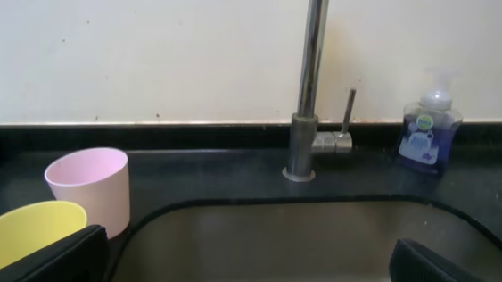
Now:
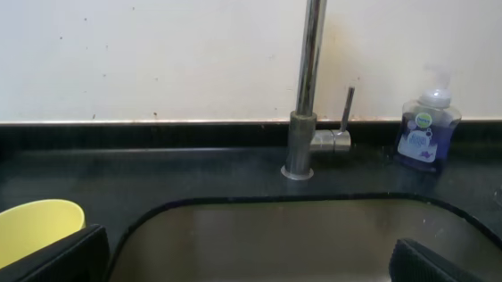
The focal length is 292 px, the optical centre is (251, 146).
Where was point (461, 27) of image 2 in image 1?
[462, 29]
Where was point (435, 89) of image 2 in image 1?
[436, 91]
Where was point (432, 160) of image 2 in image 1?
[433, 162]
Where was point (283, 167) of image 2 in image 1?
[285, 169]
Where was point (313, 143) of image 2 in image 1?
[314, 145]
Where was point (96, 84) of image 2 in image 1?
[99, 86]
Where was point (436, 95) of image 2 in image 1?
[437, 97]
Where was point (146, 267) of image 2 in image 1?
[148, 268]
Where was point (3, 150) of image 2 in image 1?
[5, 151]
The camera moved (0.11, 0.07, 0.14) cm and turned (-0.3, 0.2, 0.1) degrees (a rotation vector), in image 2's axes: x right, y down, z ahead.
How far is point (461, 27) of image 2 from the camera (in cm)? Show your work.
In image 1: (462, 29)
Lens distortion: small
Without the rotation = (462, 29) rotated by (0.3, -0.2, -0.1) degrees = (461, 27)
Shift in x = 461 - 461 = 0 px, too small to triangulate
Depth ≈ 44.6 cm
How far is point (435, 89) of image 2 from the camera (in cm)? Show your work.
In image 1: (436, 91)
Lens distortion: small
Without the rotation = (436, 91) rotated by (0.3, -0.2, -0.1) degrees = (435, 89)
Shift in x = 435 - 435 = 0 px, too small to triangulate
Depth ≈ 42.0 cm
